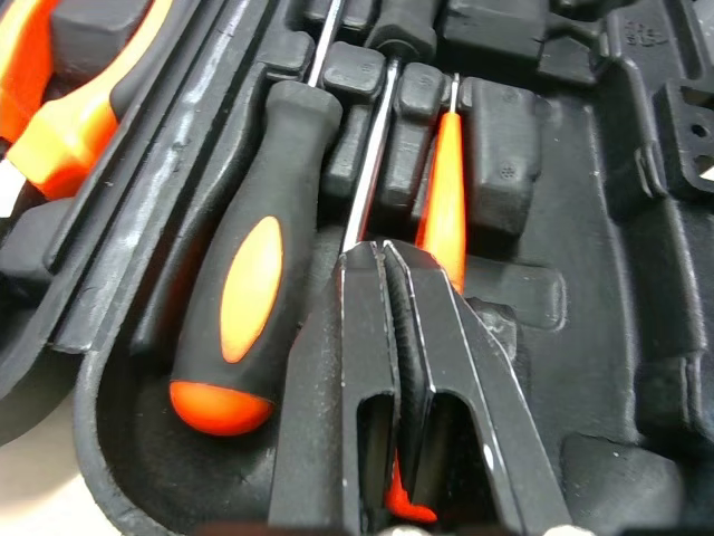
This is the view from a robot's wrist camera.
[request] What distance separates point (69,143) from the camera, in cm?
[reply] The camera sees point (69,143) at a depth of 10.7 centimetres.
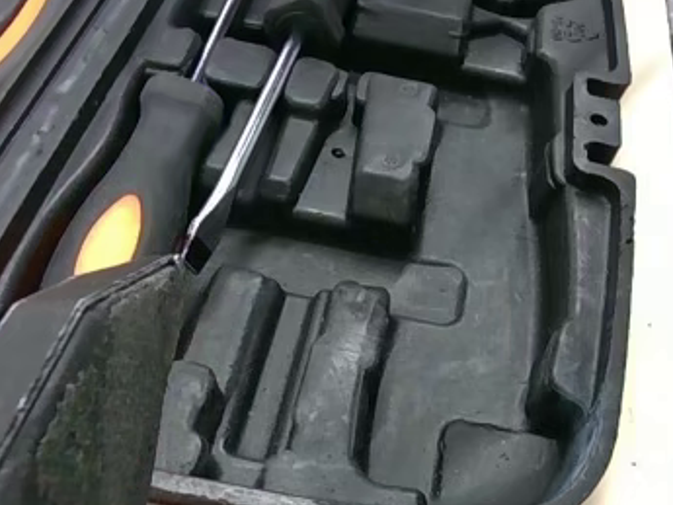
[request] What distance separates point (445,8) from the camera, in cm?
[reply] The camera sees point (445,8) at a depth of 25.3 centimetres.
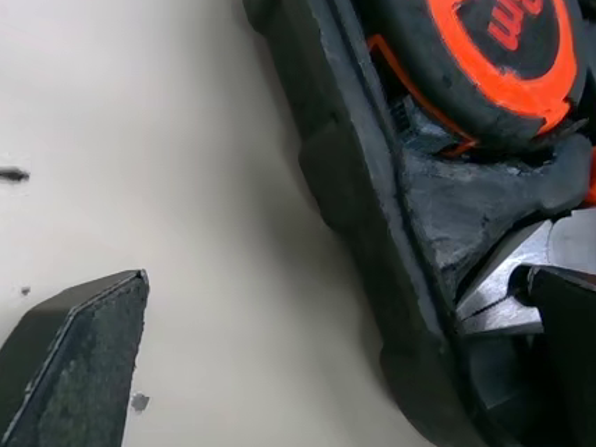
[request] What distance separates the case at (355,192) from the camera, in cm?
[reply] The camera sees the case at (355,192) at a depth of 10.7 centimetres.
